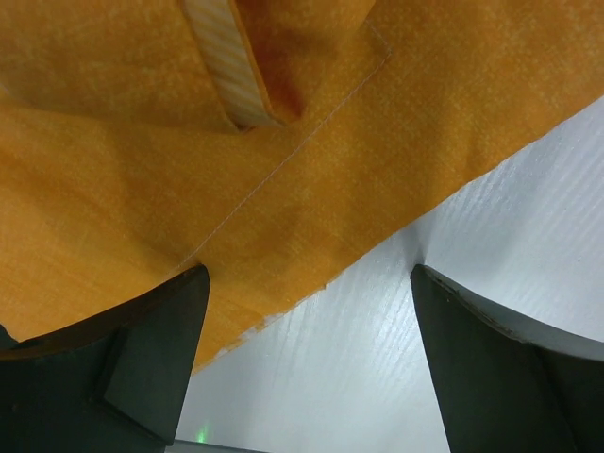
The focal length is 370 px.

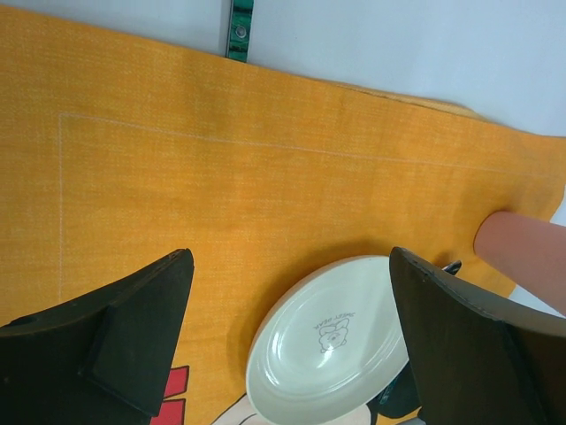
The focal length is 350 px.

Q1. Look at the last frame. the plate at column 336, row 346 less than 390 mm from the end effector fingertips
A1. Yes

